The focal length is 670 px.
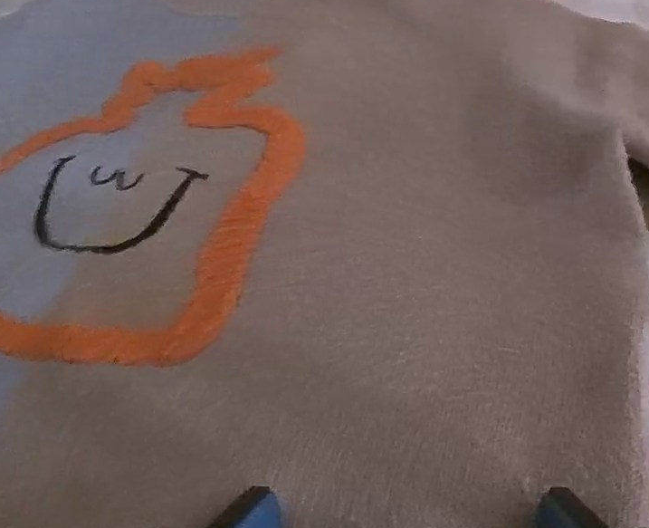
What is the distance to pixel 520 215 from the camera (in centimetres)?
21.9

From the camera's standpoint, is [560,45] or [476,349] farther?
[560,45]

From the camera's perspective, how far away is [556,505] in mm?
114

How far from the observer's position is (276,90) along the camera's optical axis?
0.954ft

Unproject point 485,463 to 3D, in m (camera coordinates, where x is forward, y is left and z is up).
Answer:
(0.159, -0.040, -0.049)

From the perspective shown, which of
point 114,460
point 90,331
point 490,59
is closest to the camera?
point 114,460

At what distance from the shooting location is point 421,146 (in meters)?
0.253

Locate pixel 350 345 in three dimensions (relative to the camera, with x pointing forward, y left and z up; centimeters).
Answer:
(18.9, -0.7, -2.3)

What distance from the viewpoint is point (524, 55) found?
293 mm

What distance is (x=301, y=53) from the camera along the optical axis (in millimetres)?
311

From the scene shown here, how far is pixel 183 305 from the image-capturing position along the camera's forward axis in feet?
0.684

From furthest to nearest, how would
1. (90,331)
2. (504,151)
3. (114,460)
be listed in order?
(504,151), (90,331), (114,460)

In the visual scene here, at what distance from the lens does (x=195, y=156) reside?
26.4cm

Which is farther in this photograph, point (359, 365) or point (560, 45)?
point (560, 45)

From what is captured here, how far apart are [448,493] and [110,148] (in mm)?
201

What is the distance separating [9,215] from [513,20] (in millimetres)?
250

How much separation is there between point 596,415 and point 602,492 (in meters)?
0.023

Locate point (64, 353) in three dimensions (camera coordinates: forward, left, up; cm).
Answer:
(20.1, 8.2, -2.6)

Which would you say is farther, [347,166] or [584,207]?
[347,166]

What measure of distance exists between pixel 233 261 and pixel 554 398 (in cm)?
11.0

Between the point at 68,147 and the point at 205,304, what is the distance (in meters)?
0.124

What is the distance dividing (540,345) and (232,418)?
0.088m

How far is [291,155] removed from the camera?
0.845 feet
